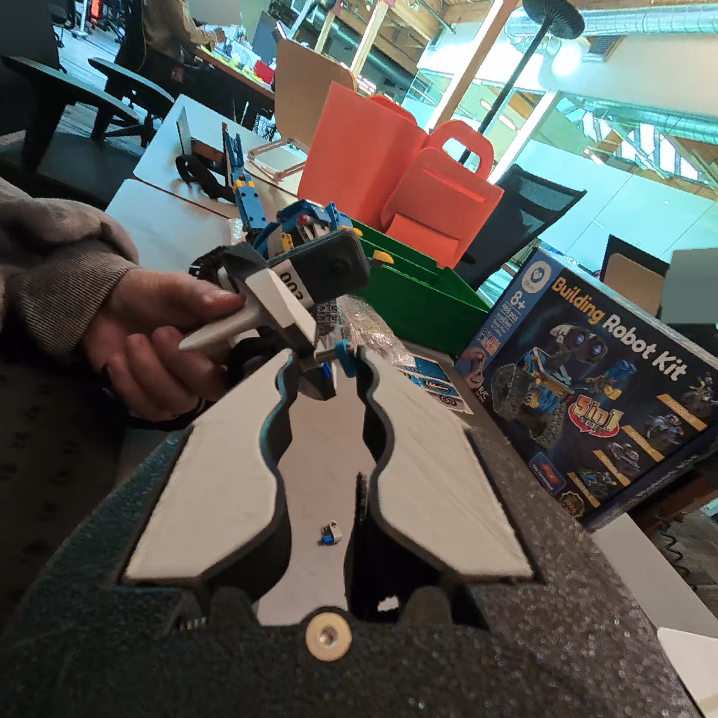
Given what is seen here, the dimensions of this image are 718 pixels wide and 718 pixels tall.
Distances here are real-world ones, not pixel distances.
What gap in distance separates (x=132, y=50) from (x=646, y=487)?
3.145 meters

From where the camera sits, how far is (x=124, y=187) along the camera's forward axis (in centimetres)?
58.0

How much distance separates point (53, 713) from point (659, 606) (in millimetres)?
589

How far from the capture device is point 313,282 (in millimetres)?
295

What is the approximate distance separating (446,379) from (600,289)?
0.234 meters

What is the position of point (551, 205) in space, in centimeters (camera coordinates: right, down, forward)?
(59.6, -47.0, 130.4)

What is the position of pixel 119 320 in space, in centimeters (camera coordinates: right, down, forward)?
(-15.9, -2.4, 24.6)

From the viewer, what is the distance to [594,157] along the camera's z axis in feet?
16.746

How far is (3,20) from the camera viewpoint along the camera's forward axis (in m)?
0.901

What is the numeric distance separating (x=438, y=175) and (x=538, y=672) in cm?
79.1

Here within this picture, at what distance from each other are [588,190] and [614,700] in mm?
5727

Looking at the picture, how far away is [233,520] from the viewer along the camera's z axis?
6.8 centimetres

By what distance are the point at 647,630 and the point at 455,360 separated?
0.689m

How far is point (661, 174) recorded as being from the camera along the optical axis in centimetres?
447.3

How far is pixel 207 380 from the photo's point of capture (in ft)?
0.707

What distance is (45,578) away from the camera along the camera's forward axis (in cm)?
5.6

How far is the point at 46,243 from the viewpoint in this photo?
24.5 centimetres

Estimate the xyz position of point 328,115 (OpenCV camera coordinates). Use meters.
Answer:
(-0.076, -0.543, 0.919)
